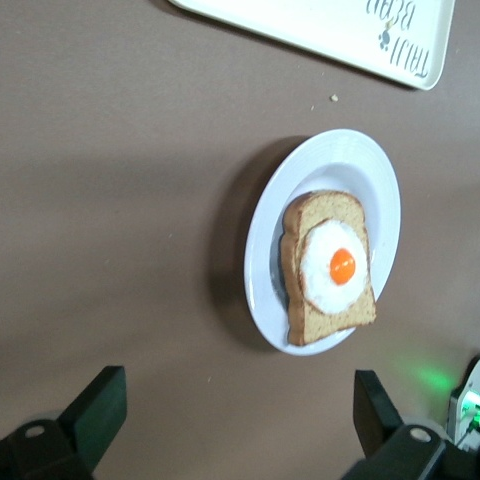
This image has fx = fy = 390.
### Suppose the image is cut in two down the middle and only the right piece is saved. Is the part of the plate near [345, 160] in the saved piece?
Yes

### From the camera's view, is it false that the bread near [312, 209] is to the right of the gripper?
No

